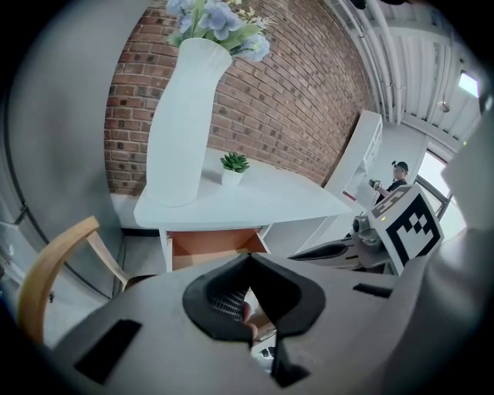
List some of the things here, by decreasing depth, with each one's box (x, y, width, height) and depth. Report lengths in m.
1. white vase: [222, 168, 22, 19]; 0.286 m
2. small potted succulent: [221, 152, 28, 35]; 0.267 m
3. white vase: [147, 38, 85, 169]; 0.130 m

